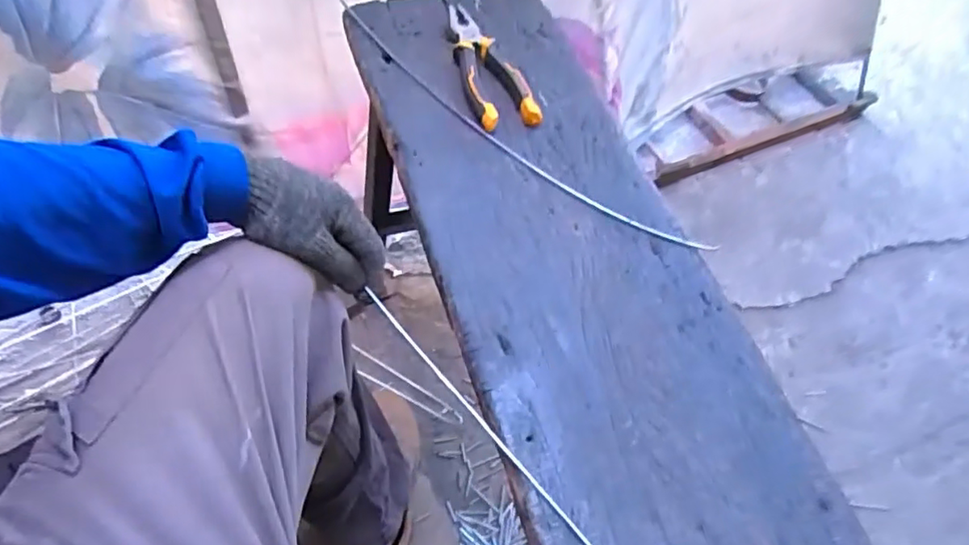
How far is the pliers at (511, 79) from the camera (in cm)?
68.9
